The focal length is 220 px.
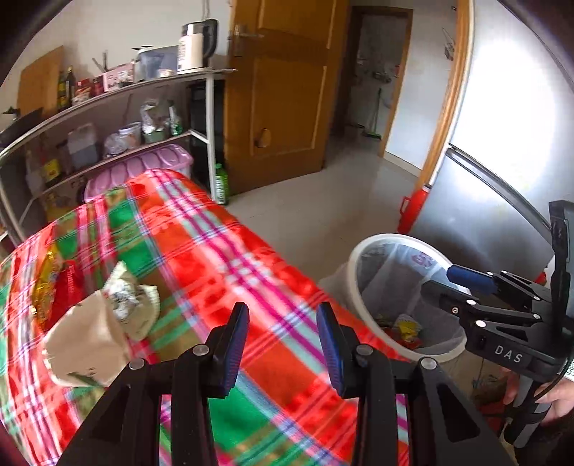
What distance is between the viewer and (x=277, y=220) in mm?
1145

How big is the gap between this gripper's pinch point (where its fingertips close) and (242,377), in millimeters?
72

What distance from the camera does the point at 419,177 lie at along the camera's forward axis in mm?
1052

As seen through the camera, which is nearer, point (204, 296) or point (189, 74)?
point (204, 296)

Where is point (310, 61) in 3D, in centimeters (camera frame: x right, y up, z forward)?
(15.4, 110.6, 92.9)

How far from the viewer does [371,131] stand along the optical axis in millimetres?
3017

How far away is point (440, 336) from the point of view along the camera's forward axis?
0.311 metres

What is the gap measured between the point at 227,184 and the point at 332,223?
0.613m

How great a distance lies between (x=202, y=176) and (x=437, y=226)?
3.852 feet

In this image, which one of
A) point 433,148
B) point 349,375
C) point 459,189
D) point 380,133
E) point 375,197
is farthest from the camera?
point 380,133

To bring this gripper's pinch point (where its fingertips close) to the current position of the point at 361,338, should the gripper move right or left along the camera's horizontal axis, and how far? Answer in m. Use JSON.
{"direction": "right", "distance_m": 0.070}

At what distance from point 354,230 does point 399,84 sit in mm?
1919

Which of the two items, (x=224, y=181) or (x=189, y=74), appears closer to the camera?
(x=189, y=74)

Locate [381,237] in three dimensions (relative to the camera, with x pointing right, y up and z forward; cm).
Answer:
(17.1, 2.3, 36.3)

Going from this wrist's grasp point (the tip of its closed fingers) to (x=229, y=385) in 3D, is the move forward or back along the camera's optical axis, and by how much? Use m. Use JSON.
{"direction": "back", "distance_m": 0.062}

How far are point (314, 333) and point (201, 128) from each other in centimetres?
115.7

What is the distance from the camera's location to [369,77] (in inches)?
93.32

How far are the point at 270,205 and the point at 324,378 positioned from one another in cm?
114.6

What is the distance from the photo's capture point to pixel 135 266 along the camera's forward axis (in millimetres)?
206

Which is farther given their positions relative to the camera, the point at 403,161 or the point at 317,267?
the point at 403,161

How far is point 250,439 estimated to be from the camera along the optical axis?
0.111 m

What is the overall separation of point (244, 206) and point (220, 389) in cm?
119.8

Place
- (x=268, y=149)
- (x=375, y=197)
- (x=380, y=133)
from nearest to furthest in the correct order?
(x=268, y=149), (x=375, y=197), (x=380, y=133)

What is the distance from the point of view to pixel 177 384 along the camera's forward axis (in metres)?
0.054

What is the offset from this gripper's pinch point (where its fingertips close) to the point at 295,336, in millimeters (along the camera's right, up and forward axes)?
(10, -38, 46)

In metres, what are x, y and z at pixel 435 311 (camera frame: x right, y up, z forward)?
(0.300, -0.121, 0.352)

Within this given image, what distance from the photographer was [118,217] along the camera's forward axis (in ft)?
0.859
